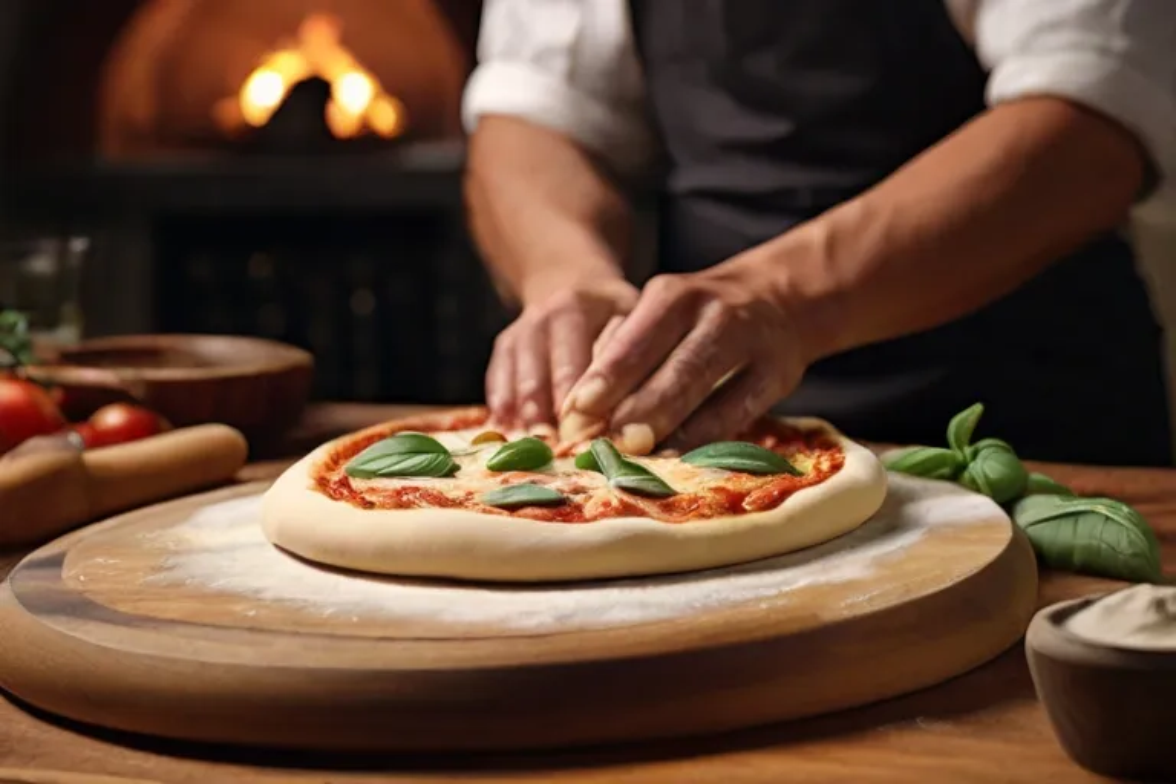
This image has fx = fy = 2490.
<question>Tell me if the pizza crust is farther away than the wooden bowl at pixel (x=187, y=378).</question>
<answer>no</answer>
<question>Depth of the fresh basil sprig at pixel (x=1042, y=504) from the viewer? Reply in plain English.</question>
<answer>Estimated at 1.25 m.</answer>
<question>Please tell me the depth of the point at (x=755, y=107) as seen from the camera. Reply in plain English.</question>
<answer>Close to 1.77 m.</answer>
